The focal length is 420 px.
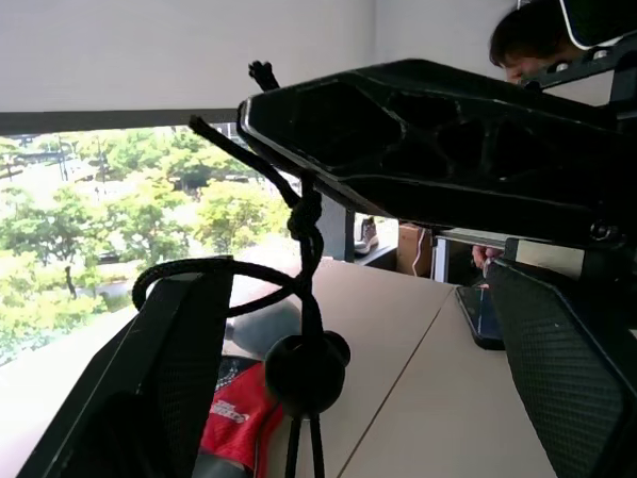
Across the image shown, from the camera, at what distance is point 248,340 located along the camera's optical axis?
44.4 centimetres

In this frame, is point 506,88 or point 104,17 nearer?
point 506,88

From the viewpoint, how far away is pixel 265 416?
35.4 cm

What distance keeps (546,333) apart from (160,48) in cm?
69.5

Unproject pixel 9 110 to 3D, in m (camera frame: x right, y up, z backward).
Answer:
(-0.359, 0.150, -0.487)

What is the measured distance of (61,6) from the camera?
515mm

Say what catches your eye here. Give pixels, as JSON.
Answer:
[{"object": "drawstring cord", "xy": [300, 221]}]

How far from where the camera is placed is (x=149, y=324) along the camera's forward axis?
6.9 centimetres

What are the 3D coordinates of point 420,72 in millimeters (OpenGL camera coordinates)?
(17, 28, -71)

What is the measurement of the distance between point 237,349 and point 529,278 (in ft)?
1.357

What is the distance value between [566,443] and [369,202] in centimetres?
5.2

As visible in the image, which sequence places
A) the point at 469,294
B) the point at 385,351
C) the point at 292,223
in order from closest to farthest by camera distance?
the point at 292,223 < the point at 385,351 < the point at 469,294

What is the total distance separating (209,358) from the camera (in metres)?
0.082

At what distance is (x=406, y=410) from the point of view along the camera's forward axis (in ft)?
1.276

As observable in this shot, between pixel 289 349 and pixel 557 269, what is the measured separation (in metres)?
0.070

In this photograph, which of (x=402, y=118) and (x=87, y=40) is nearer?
(x=402, y=118)

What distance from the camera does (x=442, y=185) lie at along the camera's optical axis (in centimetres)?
7.2

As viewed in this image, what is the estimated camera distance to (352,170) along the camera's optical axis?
0.234 feet
